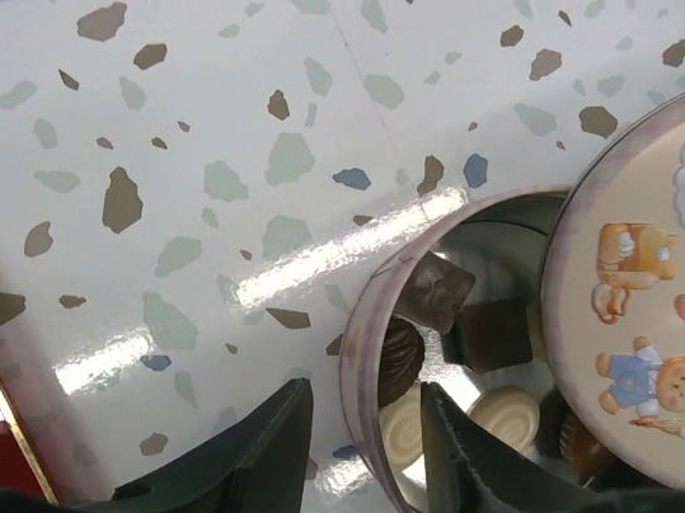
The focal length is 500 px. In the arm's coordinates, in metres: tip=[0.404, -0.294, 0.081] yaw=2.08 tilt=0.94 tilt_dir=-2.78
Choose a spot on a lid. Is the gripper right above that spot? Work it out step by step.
Lid: pixel (667, 272)
Where the gripper would land: (345, 381)
Gap right in the image ~ 0.087 m
Gap up in the image ~ 0.035 m
Image right, in the arm's axes = (cos(yaw), sin(yaw)) = (cos(2.08), sin(2.08)) = (-0.487, 0.873)
Image up, in the arm's axes = (-sin(yaw), cos(yaw)) = (-0.873, -0.487)
Move = gap right * image right + gap up * image up = 0.087 * (-0.487, 0.873) + 0.035 * (-0.873, -0.487) = (-0.073, 0.059) m
Target = tip + move = (0.404, -0.294) + (-0.073, 0.059) = (0.331, -0.235) m
Distance to move = sqrt((-0.073)**2 + 0.059**2) = 0.094 m
Lined up (within 0.02 m)? 0.094 >= 0.02, so no
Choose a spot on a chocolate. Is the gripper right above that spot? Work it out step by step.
Chocolate: pixel (402, 352)
Where the gripper would land: (345, 381)
Gap right in the image ~ 0.020 m
Gap up in the image ~ 0.012 m
Image right, in the arm's axes = (cos(yaw), sin(yaw)) = (cos(2.08), sin(2.08)) = (-0.487, 0.873)
Image up, in the arm's axes = (-sin(yaw), cos(yaw)) = (-0.873, -0.487)
Move = gap right * image right + gap up * image up = 0.020 * (-0.487, 0.873) + 0.012 * (-0.873, -0.487) = (-0.020, 0.012) m
Target = tip + move = (0.404, -0.294) + (-0.020, 0.012) = (0.384, -0.282) m
Distance to move = sqrt((-0.020)**2 + 0.012**2) = 0.023 m
Lined up (within 0.02 m)? 0.023 >= 0.02, so no
